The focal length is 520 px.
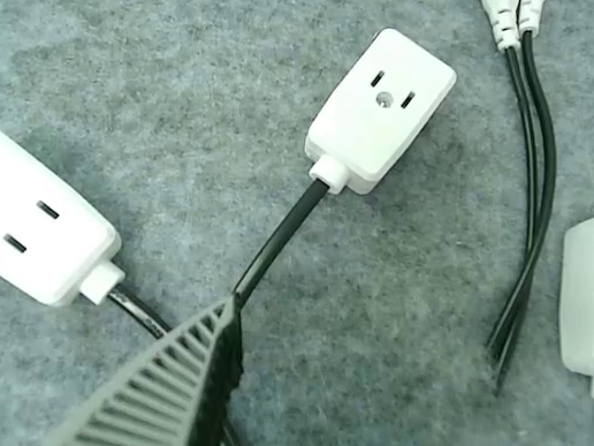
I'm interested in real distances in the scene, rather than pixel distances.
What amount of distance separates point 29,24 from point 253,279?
95mm

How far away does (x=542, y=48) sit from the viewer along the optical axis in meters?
0.17

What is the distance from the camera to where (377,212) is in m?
0.14

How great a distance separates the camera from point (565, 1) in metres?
0.17

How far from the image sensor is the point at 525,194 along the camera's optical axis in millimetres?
152

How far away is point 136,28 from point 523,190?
4.73 inches

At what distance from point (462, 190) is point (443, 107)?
2.6 cm

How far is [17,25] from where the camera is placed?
0.14 meters

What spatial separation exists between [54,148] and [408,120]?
0.09m

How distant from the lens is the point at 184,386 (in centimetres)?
8.9

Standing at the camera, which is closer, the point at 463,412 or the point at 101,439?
the point at 101,439

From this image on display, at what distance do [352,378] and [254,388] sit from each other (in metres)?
0.03

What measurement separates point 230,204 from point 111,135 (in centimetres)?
3.7

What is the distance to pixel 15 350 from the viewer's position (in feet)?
0.40

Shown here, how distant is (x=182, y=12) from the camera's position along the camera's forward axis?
15.1cm

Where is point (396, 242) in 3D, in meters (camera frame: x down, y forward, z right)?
(0.005, 0.143, 0.027)

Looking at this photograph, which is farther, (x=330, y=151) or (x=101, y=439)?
(x=330, y=151)

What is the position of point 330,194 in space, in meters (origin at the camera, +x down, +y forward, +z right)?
(-0.008, 0.143, 0.009)

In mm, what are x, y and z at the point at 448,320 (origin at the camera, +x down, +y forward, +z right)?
(26, 140, 40)

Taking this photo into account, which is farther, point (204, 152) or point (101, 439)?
point (204, 152)

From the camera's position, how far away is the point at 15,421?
120 millimetres
